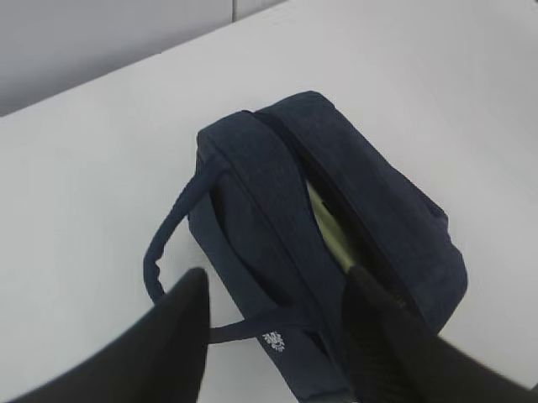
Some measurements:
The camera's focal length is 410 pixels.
fingertip distance (the lunch bag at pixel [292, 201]) (m): 0.15
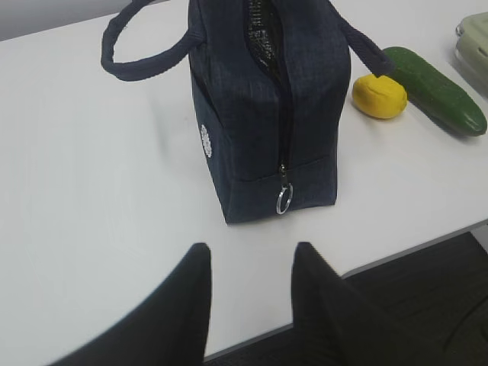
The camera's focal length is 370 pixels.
fingertip distance (the lunch bag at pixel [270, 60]) (m): 0.17
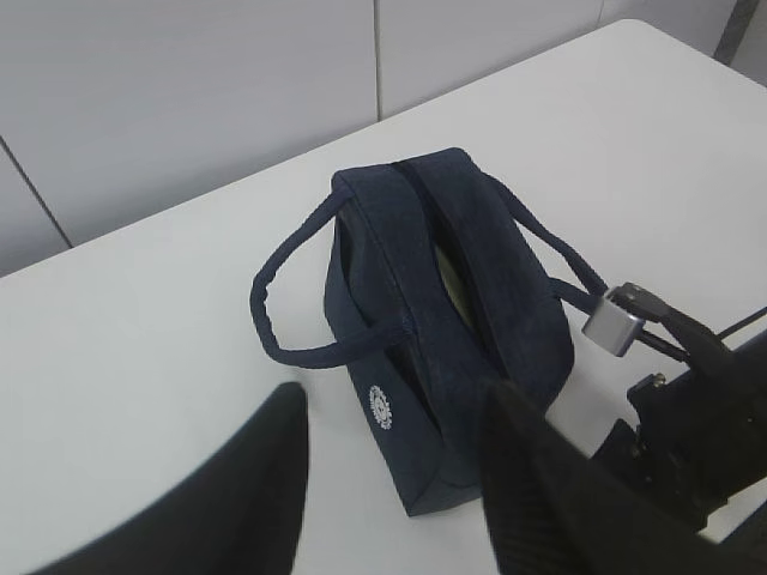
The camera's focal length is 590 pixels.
fingertip distance (the handle strap at pixel [390, 332]) (m): 0.24
